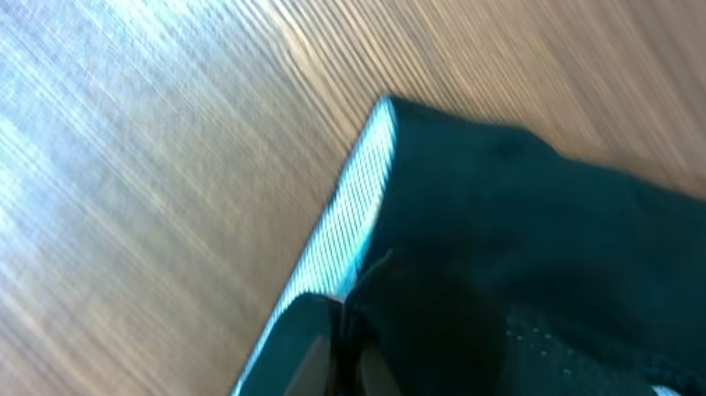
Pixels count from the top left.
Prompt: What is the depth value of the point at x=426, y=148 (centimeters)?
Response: 19.1cm

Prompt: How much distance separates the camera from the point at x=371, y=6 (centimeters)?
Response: 18.6cm

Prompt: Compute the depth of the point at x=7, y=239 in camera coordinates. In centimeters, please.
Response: 17.5cm

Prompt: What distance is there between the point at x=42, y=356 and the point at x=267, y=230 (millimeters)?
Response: 105mm

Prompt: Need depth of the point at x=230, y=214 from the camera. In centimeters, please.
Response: 18.9cm

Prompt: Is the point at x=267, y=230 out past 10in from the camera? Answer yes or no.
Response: no

